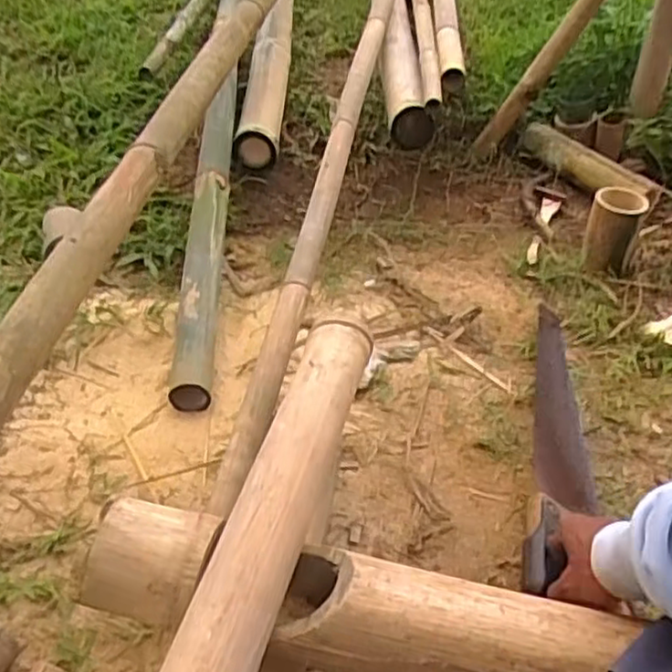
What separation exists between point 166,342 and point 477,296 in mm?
456

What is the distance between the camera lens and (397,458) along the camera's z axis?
2.691 ft

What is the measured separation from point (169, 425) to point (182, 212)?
1.569ft

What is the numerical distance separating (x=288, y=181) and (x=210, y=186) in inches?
7.65

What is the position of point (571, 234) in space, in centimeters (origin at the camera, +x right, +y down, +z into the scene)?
(39.4, -17.0, 117.3)

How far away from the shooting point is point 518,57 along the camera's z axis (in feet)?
4.466

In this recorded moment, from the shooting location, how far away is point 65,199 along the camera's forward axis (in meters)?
1.190

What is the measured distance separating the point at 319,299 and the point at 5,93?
0.811m

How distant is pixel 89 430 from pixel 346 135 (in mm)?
577

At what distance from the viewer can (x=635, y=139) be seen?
1239mm

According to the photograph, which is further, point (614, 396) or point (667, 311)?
point (667, 311)

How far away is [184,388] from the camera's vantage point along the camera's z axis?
84.3 cm

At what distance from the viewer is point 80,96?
134.1 cm

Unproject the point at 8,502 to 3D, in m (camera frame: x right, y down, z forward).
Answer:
(-0.346, 0.176, 0.741)

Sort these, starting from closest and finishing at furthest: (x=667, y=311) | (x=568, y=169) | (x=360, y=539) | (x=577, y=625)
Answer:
(x=577, y=625) < (x=360, y=539) < (x=667, y=311) < (x=568, y=169)

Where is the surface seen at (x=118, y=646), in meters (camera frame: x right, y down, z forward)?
(-0.203, 0.290, 0.654)

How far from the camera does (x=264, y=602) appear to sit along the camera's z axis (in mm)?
493

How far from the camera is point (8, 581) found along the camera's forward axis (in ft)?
2.240

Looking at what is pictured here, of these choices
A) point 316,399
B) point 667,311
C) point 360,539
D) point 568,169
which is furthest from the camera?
point 568,169

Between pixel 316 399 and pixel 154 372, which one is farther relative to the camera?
pixel 154 372

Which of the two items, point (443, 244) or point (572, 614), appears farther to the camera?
point (443, 244)

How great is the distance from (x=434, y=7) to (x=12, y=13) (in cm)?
92.0

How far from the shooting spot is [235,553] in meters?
0.513
